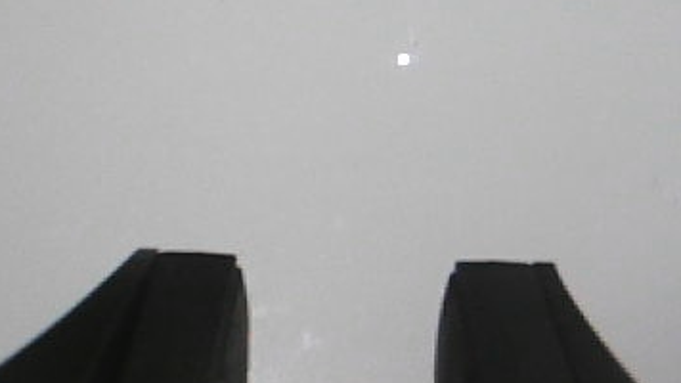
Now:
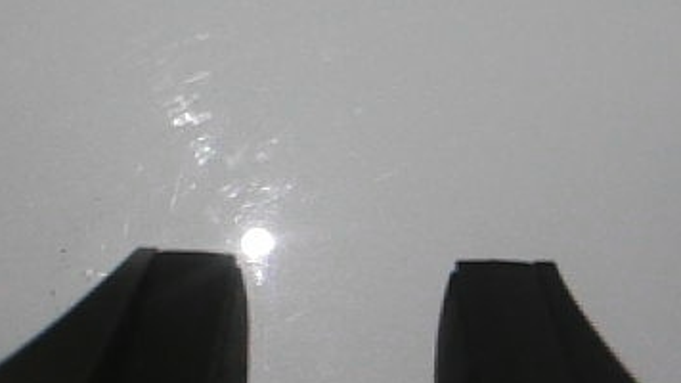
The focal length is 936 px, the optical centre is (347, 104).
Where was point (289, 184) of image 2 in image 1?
[308, 336]
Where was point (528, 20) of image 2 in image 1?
[515, 198]
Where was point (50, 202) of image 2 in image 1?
hidden
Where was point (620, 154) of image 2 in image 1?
[598, 311]
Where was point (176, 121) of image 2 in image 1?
hidden
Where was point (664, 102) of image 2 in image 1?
[634, 268]
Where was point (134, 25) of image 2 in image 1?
[174, 201]
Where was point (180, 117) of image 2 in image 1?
hidden
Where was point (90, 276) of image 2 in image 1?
out of view
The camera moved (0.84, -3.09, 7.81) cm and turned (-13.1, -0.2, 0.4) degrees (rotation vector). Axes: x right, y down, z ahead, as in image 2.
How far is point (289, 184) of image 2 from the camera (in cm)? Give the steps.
In image 1: (308, 336)
Lens distortion: small
Without the rotation = (308, 336) rotated by (13.1, 0.2, -0.4) degrees = (313, 118)
Parallax in y = 118 - 184 = -66 px
Pixels from centre = 118 - 104 = 14 px
Depth = (focal length * move down - pixels from centre * move ahead) / parallax = (936 * (-3.09) - 14 * 7.81) / (-66) = (-2892.24 - 109.34) / (-66) = -3001.58 / (-66) = 45.5 cm
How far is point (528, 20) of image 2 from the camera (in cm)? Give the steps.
In image 1: (515, 198)
Lens distortion: small
Without the rotation = (515, 198) rotated by (13.1, 0.2, -0.4) degrees = (519, -18)
Parallax in y = -18 - 20 = -38 px
Pixels from centre = -18 - 104 = -122 px
Depth = (focal length * move down - pixels from centre * move ahead) / parallax = (936 * (-3.09) - (-122) * 7.81) / (-38) = (-2892.24 - (-952.82)) / (-38) = -1939.42 / (-38) = 51.0 cm
